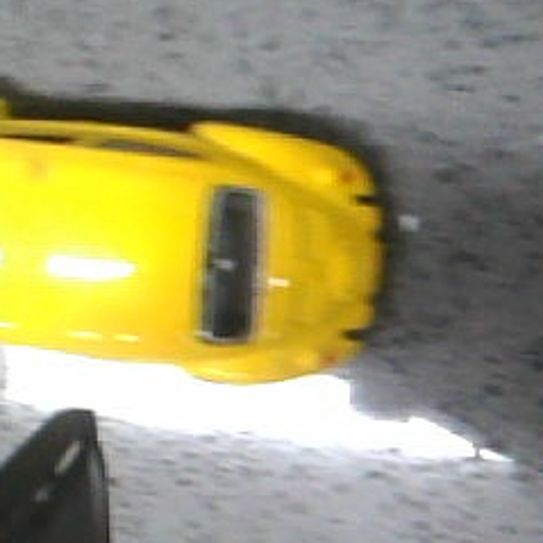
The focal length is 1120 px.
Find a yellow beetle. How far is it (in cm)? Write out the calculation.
Location: (212, 248)
Edges: (83, 353), (110, 125)
Size in pixels = √((110 − 83)² + (353 − 125)²) = 230 px
Actual size ≈ 3.9 cm
Depth = focal length × actual size ÷ size in pixels = 1120 × 3.9 ÷ 230 = 19.0 cm
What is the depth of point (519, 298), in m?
0.207
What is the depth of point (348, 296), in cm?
19.7
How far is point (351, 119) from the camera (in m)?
0.213
